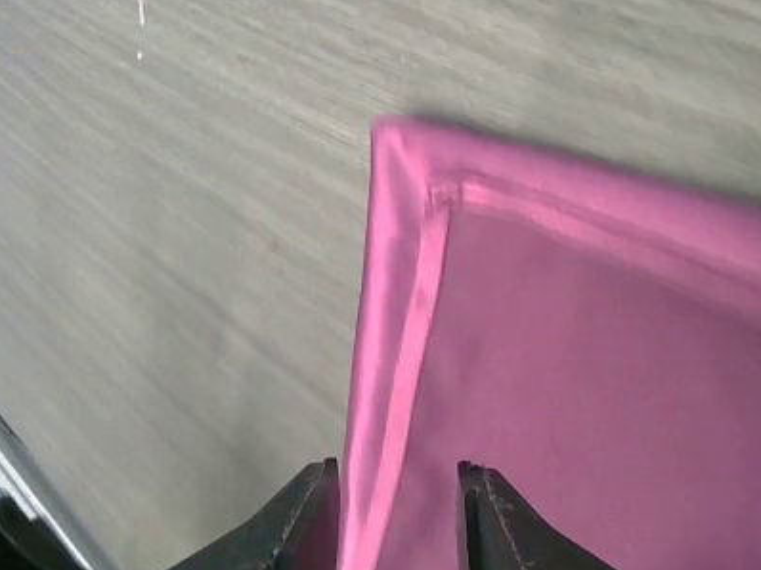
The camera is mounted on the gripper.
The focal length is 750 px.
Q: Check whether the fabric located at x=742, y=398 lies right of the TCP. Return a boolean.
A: True
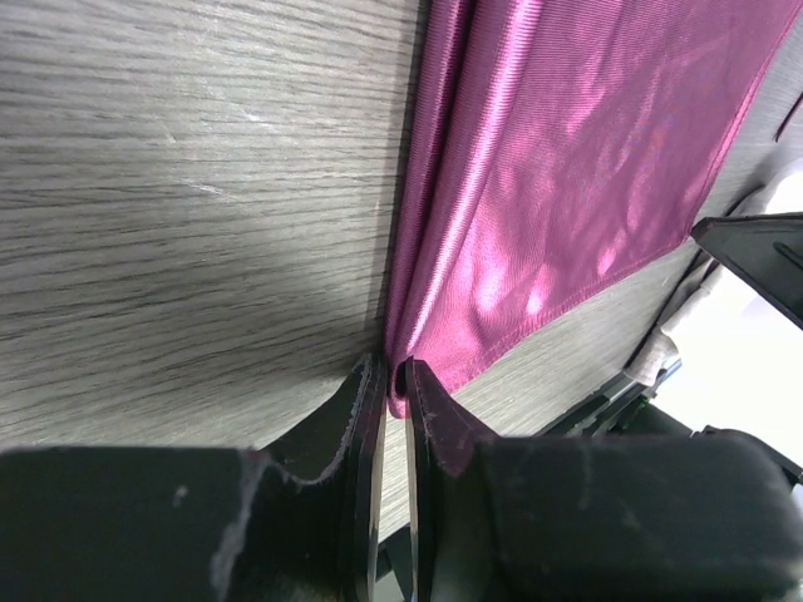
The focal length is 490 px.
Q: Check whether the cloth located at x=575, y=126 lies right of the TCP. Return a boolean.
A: True
